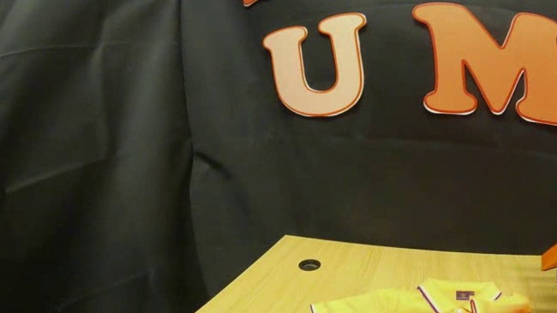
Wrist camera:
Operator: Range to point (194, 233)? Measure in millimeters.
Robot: Close to 892 millimeters.
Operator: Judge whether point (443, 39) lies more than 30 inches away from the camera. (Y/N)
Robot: N
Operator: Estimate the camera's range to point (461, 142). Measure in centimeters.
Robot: It's 54.3 centimeters away.
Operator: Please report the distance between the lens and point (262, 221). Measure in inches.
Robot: 34.4 inches from the camera.
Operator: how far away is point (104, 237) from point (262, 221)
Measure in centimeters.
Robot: Estimated: 51.0 centimeters.
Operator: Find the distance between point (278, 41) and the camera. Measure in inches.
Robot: Approximately 28.2 inches.
